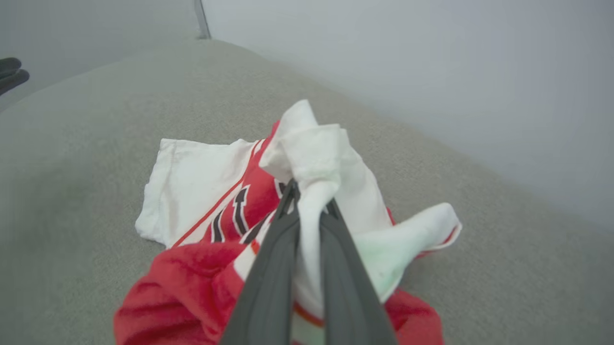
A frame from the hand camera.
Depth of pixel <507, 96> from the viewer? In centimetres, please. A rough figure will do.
38 cm
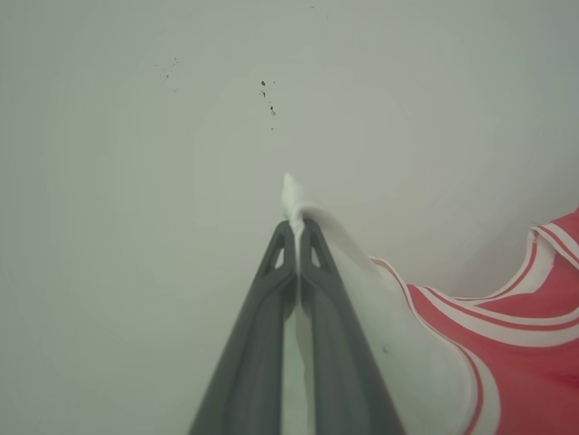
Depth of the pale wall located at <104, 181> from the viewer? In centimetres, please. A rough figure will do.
30 cm
